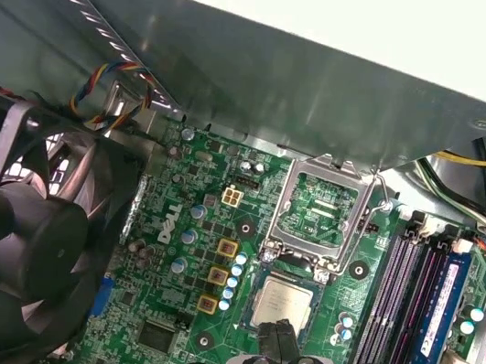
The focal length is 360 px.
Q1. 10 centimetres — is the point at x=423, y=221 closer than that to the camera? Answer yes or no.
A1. no

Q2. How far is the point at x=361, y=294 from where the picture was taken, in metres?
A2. 0.221 metres

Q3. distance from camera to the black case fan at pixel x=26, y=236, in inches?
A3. 4.7 inches

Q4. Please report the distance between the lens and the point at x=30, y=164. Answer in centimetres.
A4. 11.5 centimetres

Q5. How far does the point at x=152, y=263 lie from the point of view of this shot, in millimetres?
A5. 231 millimetres

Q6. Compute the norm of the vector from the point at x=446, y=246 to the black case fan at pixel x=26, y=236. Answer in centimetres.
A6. 20.9 centimetres

